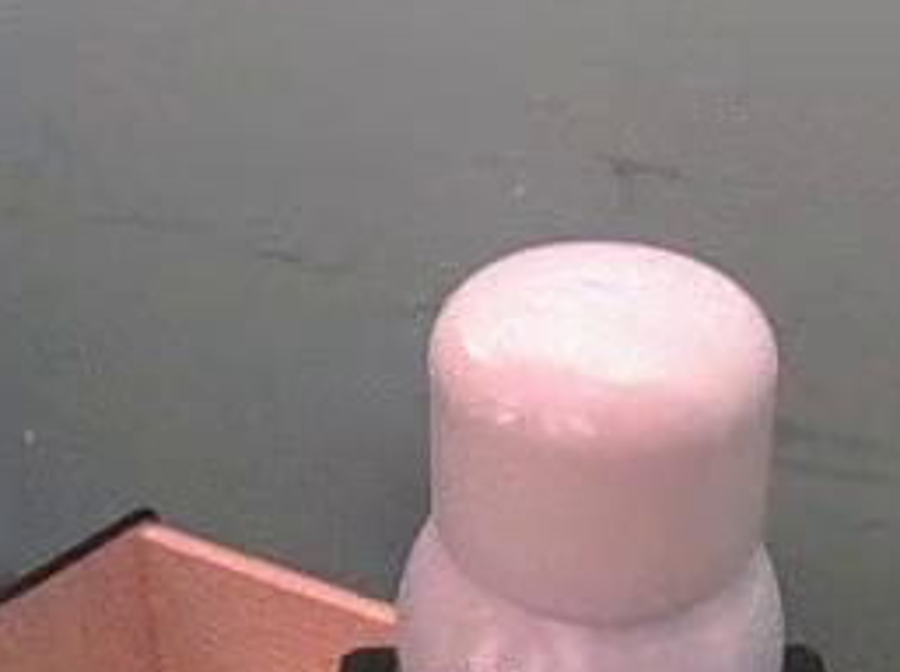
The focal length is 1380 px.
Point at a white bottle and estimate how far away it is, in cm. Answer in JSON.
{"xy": [590, 603], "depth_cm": 12.9}
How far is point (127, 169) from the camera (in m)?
0.439
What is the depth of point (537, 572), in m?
0.129
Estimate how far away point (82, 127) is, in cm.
44.7
